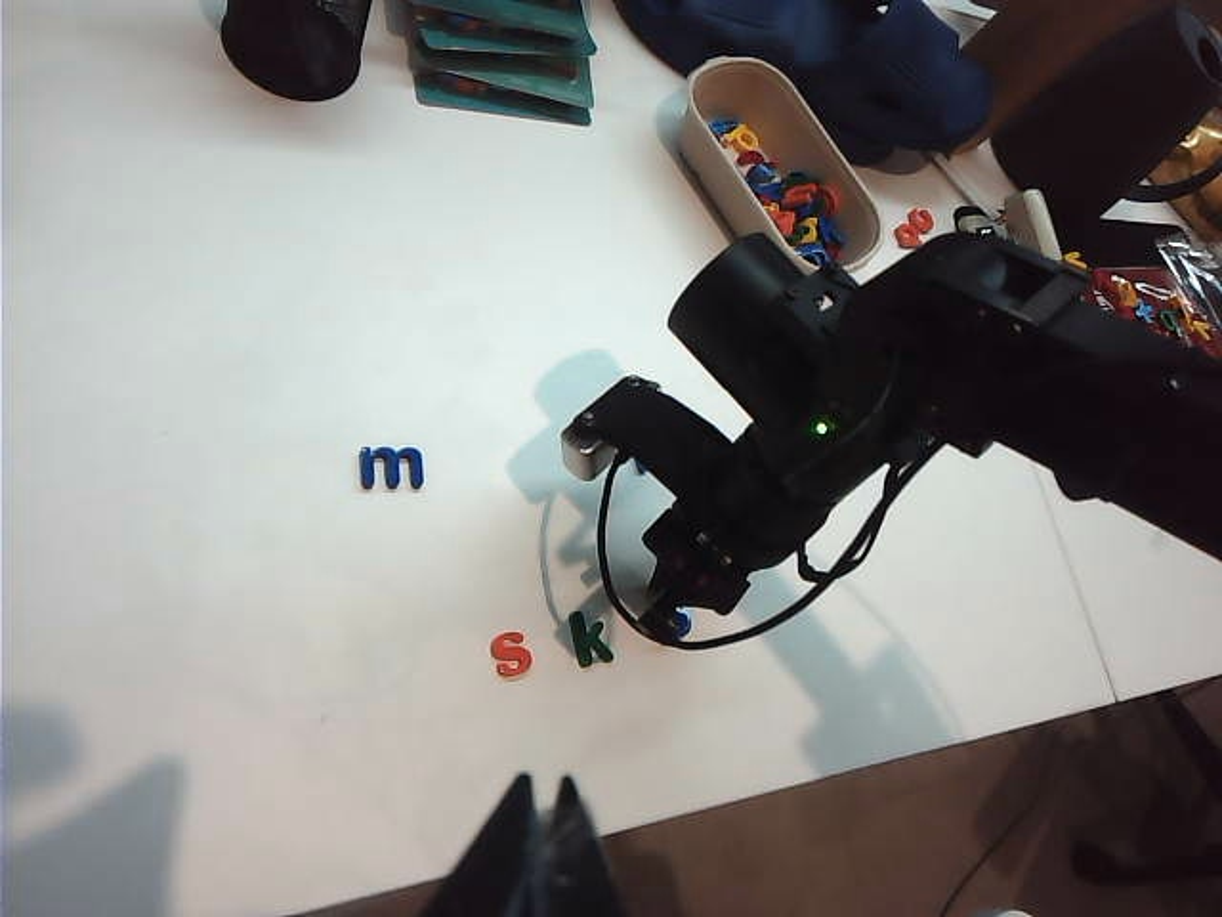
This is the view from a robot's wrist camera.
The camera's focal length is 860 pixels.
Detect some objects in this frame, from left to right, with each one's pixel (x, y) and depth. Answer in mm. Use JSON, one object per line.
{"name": "black cylindrical cup", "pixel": [310, 50], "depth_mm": 539}
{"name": "blue letter m", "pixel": [392, 459], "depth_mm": 486}
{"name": "green card packet", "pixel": [438, 88], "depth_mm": 600}
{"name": "green card packet", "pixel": [440, 29], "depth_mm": 584}
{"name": "red letter s", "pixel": [506, 648], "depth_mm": 475}
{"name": "green card packet", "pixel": [568, 81], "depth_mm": 639}
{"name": "beige plastic container", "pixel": [749, 90], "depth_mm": 693}
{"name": "black cylindrical cup", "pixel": [1098, 130], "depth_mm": 810}

